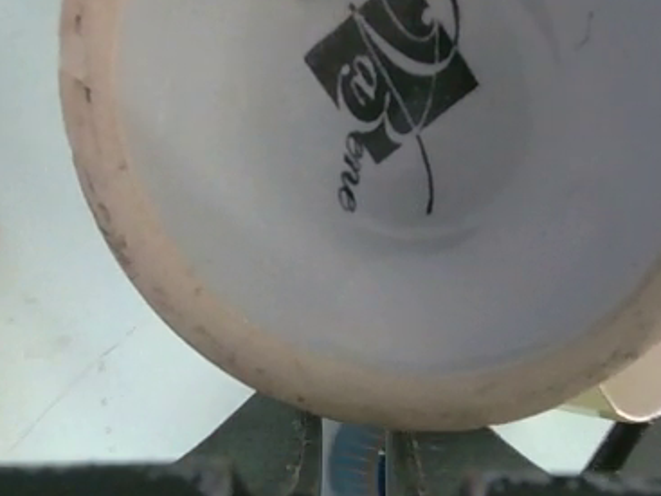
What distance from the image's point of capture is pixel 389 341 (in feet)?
0.299

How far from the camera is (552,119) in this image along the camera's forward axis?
0.090 meters

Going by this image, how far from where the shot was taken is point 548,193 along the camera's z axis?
90 millimetres

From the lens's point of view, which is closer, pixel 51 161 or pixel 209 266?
pixel 209 266

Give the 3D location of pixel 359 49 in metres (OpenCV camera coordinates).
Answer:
(0.004, -0.027, 0.094)

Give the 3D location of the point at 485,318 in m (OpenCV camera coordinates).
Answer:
(0.020, 0.009, 0.089)

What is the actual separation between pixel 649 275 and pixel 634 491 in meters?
0.056

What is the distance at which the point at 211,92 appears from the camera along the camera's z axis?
9.2 cm

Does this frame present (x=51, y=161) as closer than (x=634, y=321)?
No

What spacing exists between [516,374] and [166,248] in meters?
0.046

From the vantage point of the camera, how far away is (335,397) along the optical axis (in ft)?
0.297

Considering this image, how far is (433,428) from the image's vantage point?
0.088m

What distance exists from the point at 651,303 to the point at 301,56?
0.055 metres

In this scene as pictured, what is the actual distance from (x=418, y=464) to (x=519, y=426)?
18.08 inches

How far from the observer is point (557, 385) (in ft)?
0.275

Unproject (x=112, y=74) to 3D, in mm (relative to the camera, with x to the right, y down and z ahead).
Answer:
(-26, -21, 86)

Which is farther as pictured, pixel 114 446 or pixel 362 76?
pixel 114 446

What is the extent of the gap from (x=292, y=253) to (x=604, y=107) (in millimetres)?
44

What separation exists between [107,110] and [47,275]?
32.4 cm

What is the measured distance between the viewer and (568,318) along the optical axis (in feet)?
0.280

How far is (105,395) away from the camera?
15.24 inches
